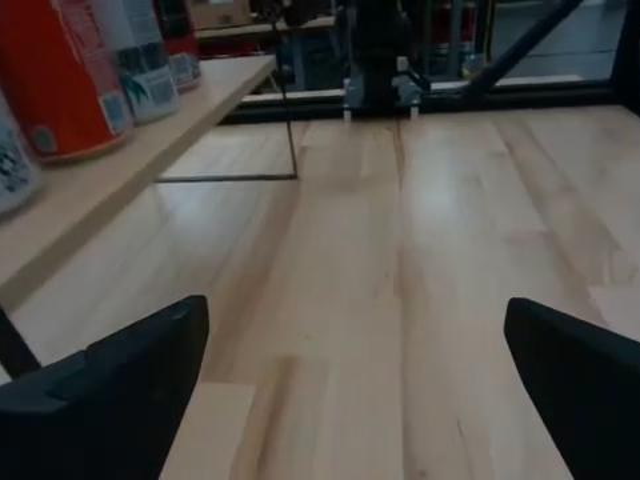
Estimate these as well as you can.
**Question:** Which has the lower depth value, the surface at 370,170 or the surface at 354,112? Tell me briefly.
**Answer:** Closer: the surface at 370,170

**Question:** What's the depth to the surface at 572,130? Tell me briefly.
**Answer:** I'd say 59.6cm.

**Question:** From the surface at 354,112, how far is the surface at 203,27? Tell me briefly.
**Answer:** I'd say 226.0cm.

